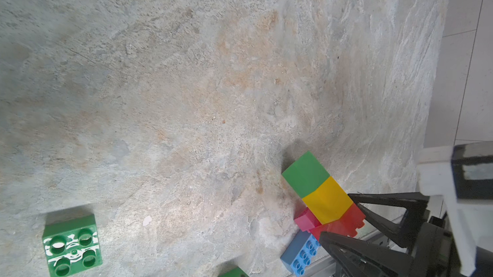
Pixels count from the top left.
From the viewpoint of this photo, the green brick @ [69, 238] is 156mm away.
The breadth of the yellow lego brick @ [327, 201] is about 43mm.
